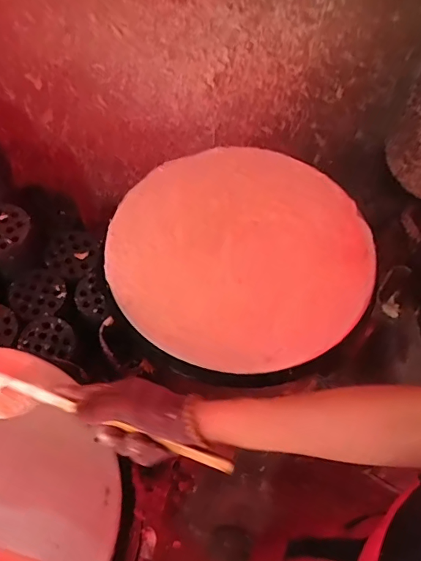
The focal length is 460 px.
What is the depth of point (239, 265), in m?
0.642
